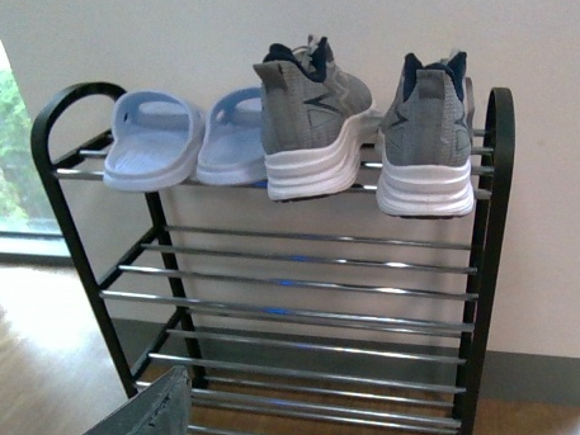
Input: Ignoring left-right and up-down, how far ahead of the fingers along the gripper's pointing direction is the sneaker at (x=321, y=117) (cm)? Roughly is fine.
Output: Roughly 41 centimeters.
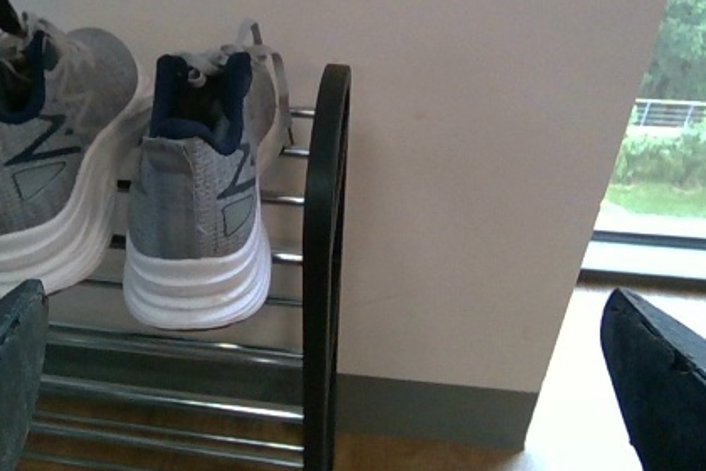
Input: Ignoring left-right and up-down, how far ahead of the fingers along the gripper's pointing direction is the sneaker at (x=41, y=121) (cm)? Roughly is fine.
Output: Roughly 24 centimeters.
